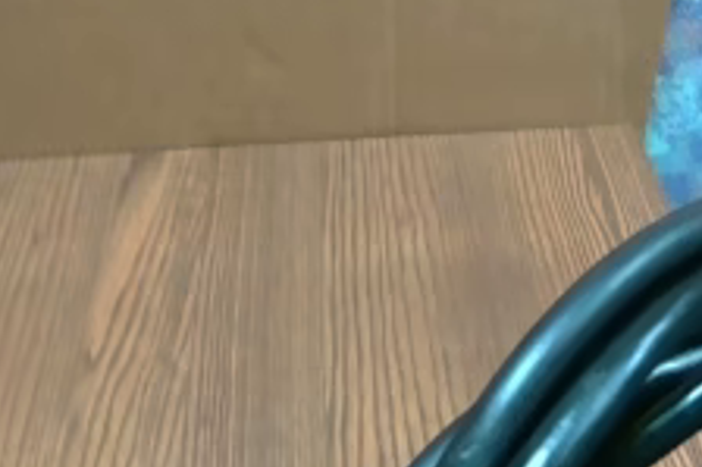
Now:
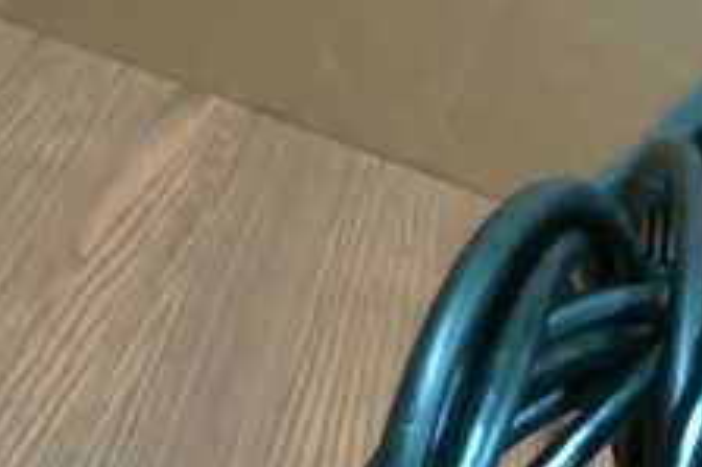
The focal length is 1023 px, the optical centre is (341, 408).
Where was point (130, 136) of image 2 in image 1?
[102, 223]
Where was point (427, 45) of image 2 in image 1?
[345, 12]
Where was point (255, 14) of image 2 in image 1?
[171, 56]
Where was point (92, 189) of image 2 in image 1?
[83, 289]
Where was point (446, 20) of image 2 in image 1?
out of view
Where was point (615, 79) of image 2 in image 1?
out of view
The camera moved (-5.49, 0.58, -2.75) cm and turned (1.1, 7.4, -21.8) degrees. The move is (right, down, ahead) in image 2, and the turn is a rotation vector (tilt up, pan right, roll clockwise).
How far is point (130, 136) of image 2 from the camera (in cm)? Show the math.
Match in image 1: (102, 223)
Lens distortion: small
With the camera's turn undone = (102, 223) rotated by (-1.1, -7.4, 21.8) degrees = (49, 134)
Parallax in x = 49 - 130 = -81 px
Pixels from centre = 49 - 341 = -292 px
Depth = (focal length × move right - pixels from centre × move ahead) / parallax = (1023 × (-5.49) - (-292) × (-2.75)) / (-81) = (-5616.27 - 803) / (-81) = -6419.27 / (-81) = 79.3 cm
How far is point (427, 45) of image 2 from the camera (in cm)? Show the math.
Match in image 1: (345, 12)
Lens distortion: small
With the camera's turn undone = (345, 12) rotated by (-1.1, -7.4, 21.8) degrees = (358, 39)
Parallax in x = 358 - 427 = -69 px
Pixels from centre = 358 - 341 = 17 px
Depth = (focal length × move right - pixels from centre × move ahead) / parallax = (1023 × (-5.49) - 17 × (-2.75)) / (-69) = (-5616.27 - (-46.75)) / (-69) = -5569.52 / (-69) = 80.7 cm
